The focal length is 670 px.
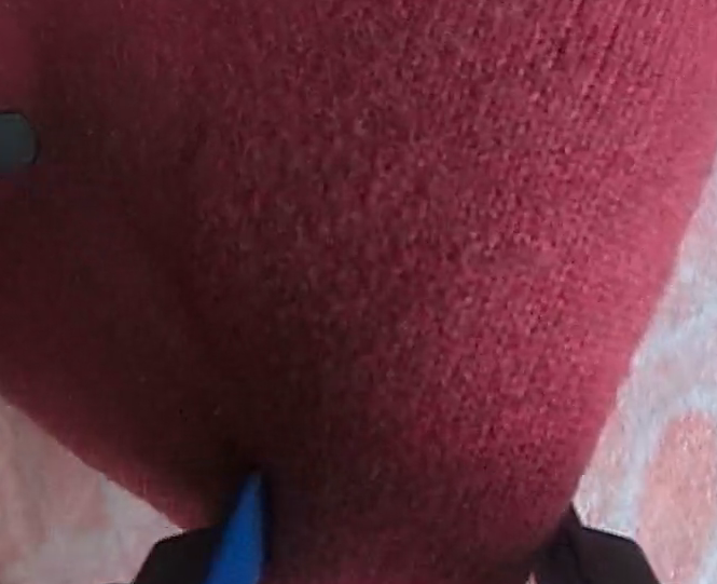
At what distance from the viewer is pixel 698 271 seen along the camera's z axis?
0.430 ft

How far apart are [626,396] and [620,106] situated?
71mm

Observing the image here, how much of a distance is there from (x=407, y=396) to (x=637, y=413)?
6.5cm

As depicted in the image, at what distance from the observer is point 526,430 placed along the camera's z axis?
97 mm

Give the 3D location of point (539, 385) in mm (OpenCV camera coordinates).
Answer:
(27, 14, 97)

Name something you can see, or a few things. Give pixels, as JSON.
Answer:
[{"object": "garment", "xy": [372, 66]}]

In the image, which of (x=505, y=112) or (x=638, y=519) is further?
(x=638, y=519)

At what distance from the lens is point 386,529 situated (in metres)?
0.101

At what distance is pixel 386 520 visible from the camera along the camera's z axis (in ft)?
0.332

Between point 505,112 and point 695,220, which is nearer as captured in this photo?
point 505,112

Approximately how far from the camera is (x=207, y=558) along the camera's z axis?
9.0 cm

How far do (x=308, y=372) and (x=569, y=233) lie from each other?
0.046 meters

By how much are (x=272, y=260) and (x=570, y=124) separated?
52 millimetres

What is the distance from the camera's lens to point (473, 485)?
9.8 cm

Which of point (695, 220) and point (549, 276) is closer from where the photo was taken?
point (549, 276)

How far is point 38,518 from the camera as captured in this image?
0.698ft

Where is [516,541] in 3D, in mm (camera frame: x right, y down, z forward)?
(25, 40, 100)

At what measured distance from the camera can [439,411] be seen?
0.318 feet
